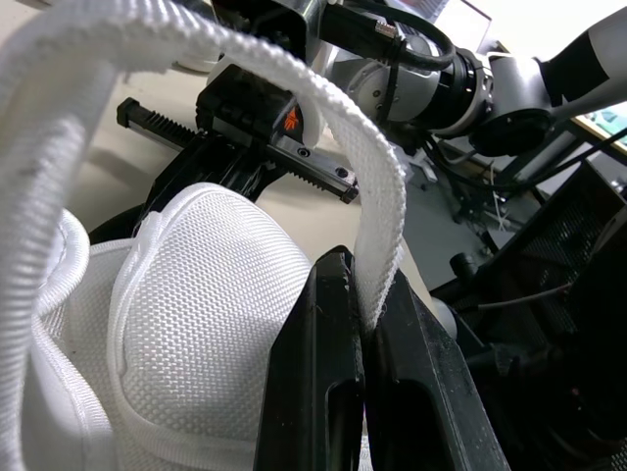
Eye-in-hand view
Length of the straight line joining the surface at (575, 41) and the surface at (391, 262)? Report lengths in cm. About 34.4 centimeters.
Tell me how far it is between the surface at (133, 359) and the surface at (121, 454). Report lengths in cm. About 1.9 centimeters.
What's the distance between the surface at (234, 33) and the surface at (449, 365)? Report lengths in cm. About 6.2 centimeters.
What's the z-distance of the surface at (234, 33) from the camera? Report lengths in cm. About 6.0 centimeters.
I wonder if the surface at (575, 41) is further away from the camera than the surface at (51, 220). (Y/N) Y.
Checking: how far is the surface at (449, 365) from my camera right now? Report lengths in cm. About 6.0 centimeters.
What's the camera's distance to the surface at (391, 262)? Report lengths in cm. About 6.5 centimeters.
